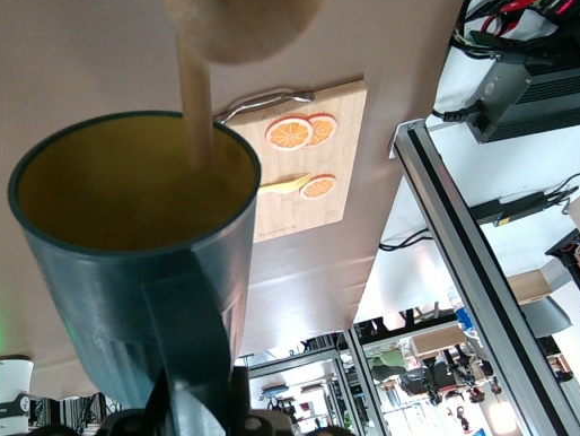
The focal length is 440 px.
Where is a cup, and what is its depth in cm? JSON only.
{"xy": [140, 237], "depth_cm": 17.9}
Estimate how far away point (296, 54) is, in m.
0.45
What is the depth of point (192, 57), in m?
0.13
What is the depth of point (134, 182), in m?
0.17
